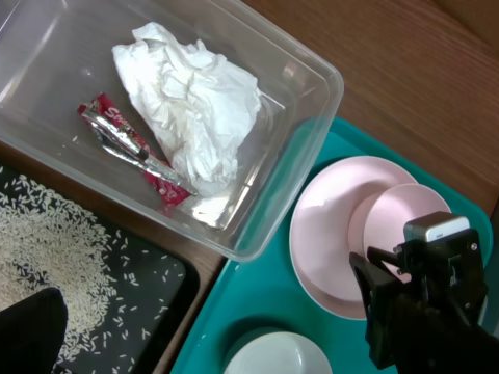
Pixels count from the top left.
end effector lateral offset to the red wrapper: Left 5.7 centimetres.
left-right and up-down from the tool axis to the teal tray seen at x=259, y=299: Right 3.4 centimetres; down 20.6 centimetres.
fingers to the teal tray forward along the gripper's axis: 21.3 centimetres.
